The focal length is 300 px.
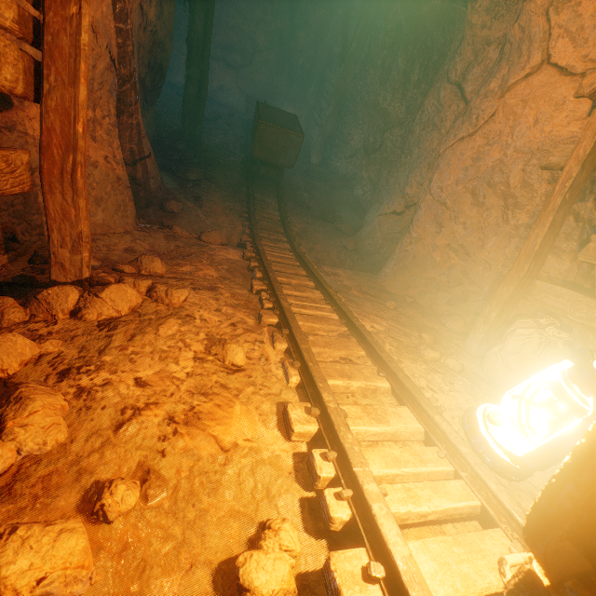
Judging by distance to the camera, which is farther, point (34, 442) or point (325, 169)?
point (325, 169)

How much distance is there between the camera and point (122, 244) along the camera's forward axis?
11.7 feet

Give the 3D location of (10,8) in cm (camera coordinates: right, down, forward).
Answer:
(-149, -150, 155)

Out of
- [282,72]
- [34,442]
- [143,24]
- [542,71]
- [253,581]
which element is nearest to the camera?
[253,581]

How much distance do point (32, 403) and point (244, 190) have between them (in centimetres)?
636

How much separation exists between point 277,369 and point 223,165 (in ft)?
21.9

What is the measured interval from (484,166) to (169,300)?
15.2ft

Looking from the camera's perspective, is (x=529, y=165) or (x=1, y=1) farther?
(x=529, y=165)

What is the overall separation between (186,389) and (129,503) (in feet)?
2.10

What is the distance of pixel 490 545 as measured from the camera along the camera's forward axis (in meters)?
1.29

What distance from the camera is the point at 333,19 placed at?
34.1 feet

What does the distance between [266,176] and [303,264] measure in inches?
140

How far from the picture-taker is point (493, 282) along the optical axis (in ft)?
13.5

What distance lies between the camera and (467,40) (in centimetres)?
481

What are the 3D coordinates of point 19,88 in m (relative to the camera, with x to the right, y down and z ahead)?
(-1.58, -1.19, 1.69)

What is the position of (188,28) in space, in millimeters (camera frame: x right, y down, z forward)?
(-2401, -5916, 6539)

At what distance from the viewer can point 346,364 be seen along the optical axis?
92.8 inches

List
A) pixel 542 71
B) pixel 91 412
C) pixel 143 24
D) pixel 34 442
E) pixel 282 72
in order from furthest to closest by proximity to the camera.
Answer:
pixel 282 72 > pixel 143 24 > pixel 542 71 > pixel 91 412 > pixel 34 442

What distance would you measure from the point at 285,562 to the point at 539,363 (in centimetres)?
273

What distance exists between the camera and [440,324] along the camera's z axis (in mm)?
4223

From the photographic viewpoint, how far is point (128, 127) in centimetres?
425

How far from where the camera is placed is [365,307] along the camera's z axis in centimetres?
398

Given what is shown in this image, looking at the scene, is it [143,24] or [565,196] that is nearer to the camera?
[565,196]
